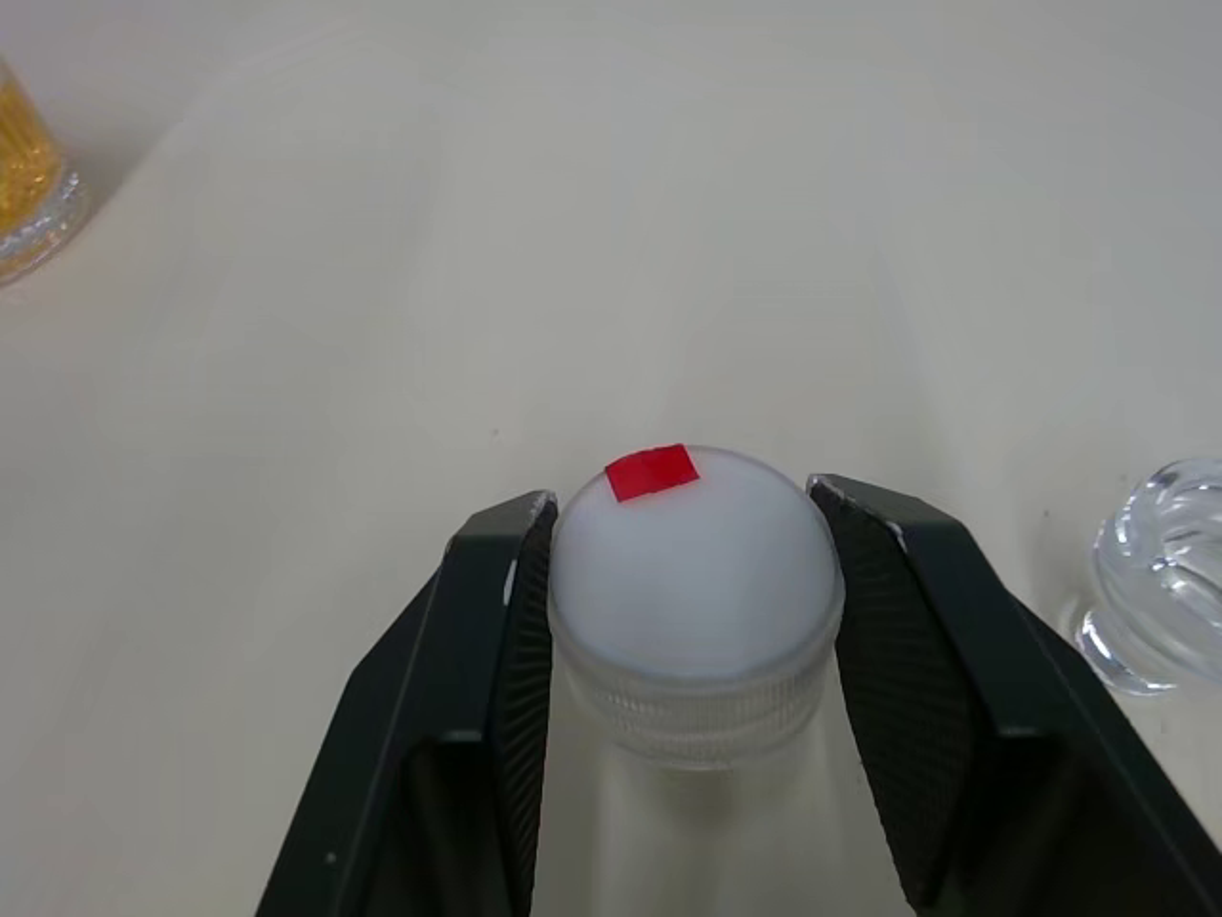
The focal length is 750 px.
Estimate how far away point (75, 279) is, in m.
0.176
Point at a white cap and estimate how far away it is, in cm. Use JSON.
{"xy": [697, 562], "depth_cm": 8.2}
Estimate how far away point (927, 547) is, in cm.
7.1
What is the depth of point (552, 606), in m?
0.084
